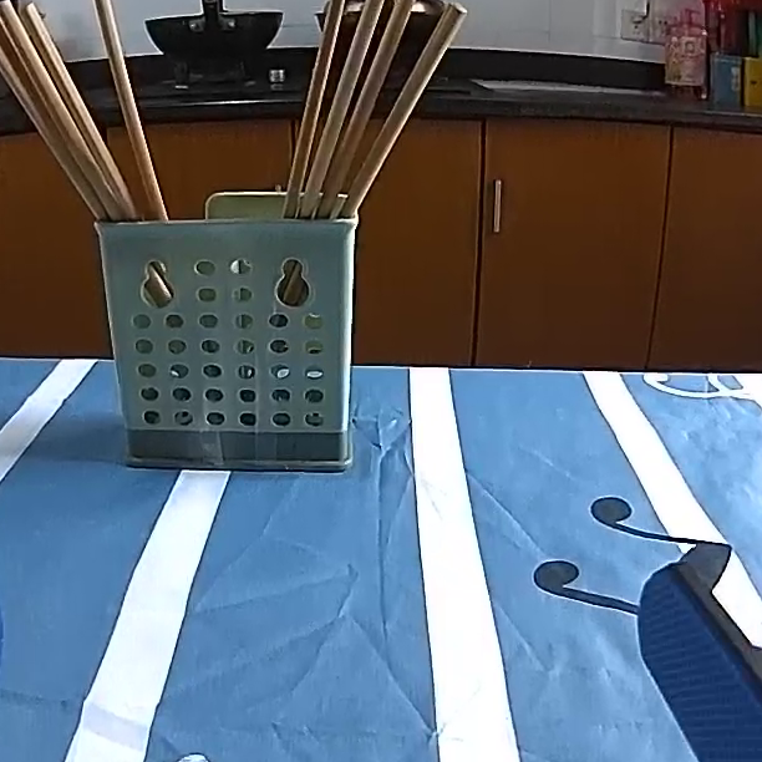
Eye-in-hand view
The green perforated utensil holder width, in metres? Number only. 0.128
Range to the green perforated utensil holder, in metres? Number only. 0.395
